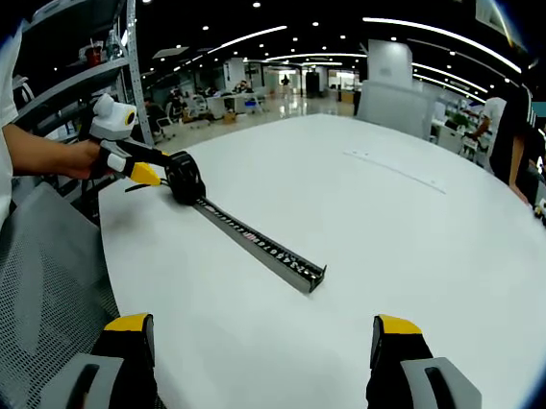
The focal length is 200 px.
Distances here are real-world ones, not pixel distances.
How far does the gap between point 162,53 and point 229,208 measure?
617.4 cm

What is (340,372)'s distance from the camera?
115 millimetres

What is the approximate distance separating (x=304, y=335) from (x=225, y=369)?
7.3 centimetres

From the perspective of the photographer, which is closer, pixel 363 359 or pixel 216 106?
pixel 363 359

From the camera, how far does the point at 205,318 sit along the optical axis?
16.1 cm

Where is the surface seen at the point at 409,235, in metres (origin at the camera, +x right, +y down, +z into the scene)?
(0.187, 0.040, 0.230)

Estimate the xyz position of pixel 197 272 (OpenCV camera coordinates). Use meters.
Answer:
(-0.084, 0.076, 0.208)

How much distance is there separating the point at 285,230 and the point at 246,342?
0.483 feet

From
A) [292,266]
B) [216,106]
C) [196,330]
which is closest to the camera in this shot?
[196,330]

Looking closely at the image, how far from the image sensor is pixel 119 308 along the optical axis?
0.165 metres

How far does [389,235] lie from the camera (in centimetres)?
23.4

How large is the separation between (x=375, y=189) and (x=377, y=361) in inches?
12.10

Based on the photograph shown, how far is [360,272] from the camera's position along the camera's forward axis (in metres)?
0.194

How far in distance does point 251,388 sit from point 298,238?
174mm

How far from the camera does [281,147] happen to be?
56.4 cm

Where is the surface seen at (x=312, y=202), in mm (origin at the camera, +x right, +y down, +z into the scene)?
(60, -4, 304)

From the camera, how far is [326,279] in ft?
0.629

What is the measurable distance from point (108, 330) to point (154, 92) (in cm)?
639.9

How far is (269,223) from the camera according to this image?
0.279 m

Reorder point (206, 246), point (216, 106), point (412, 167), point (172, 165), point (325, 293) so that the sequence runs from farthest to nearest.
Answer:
1. point (216, 106)
2. point (412, 167)
3. point (172, 165)
4. point (206, 246)
5. point (325, 293)

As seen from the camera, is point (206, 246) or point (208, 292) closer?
point (208, 292)

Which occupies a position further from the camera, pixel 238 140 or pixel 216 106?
pixel 216 106

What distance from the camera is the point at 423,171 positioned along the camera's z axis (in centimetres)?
38.1
